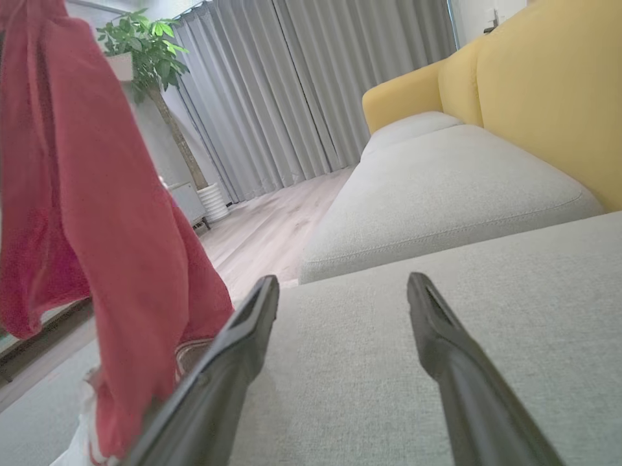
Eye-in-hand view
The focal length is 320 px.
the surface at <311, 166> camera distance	378cm
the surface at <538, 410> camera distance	16cm
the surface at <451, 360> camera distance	7cm
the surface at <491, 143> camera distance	87cm
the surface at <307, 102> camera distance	354cm
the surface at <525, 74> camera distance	79cm
